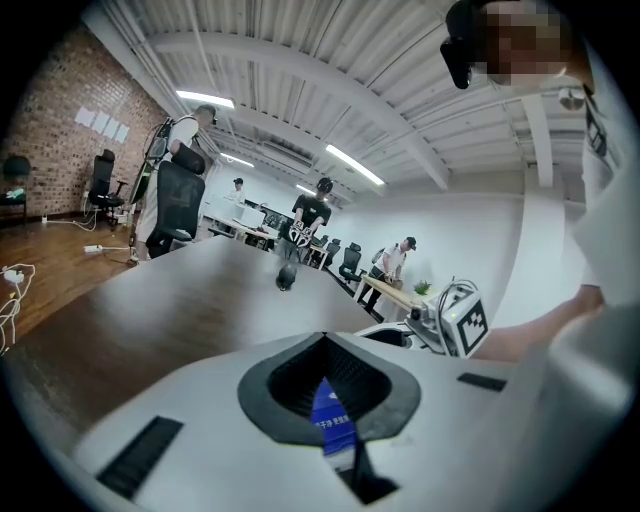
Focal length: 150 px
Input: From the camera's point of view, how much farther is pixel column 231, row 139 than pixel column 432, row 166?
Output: about 163 cm
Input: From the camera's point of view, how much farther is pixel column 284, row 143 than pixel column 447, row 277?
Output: about 145 cm
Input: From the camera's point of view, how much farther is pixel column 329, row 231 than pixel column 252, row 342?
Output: about 567 cm
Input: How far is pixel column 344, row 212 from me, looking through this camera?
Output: about 524 cm
